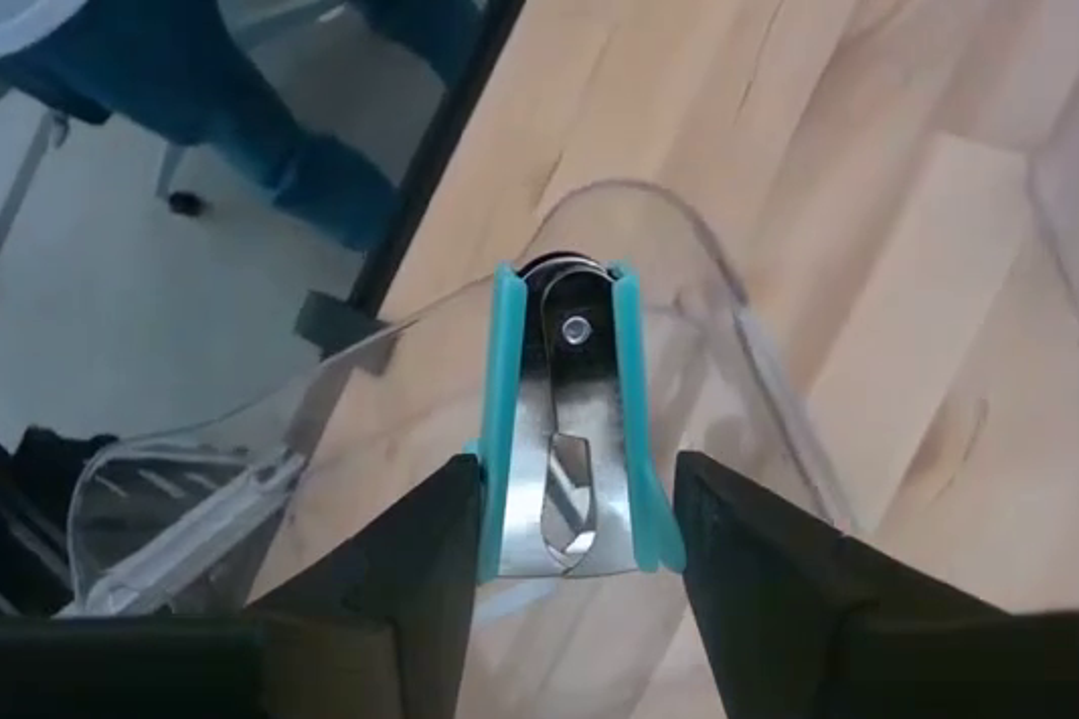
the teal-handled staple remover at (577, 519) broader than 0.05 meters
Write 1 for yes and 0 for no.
0
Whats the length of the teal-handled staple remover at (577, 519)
approximately 0.049 meters
